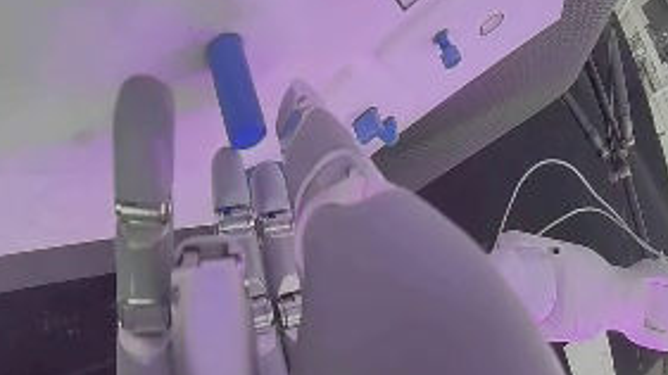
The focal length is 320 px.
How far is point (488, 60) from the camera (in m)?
0.292
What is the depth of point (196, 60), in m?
0.133
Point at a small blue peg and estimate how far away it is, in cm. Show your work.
Location: (236, 91)
Endpoints: (221, 34), (251, 148)
Size in the image = √((251 − 221)² + (148 − 34)²) = 118 px
True size ≈ 4.5 cm
Depth = focal length × true size ÷ size in the image = 320 × 4.5 ÷ 118 = 12.2 cm
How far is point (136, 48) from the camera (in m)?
0.107
